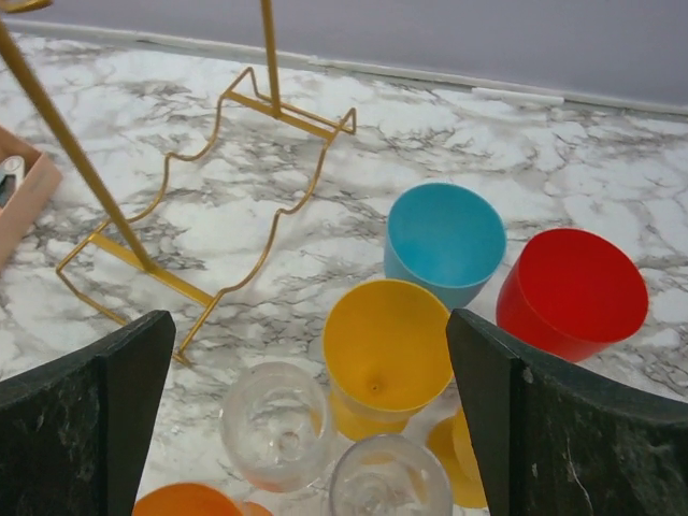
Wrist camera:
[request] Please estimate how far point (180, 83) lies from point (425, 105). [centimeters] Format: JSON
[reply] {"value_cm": 33.4}
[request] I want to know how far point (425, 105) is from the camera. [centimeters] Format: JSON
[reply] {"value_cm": 61.5}
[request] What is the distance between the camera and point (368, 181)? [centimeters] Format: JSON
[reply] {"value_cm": 55.2}
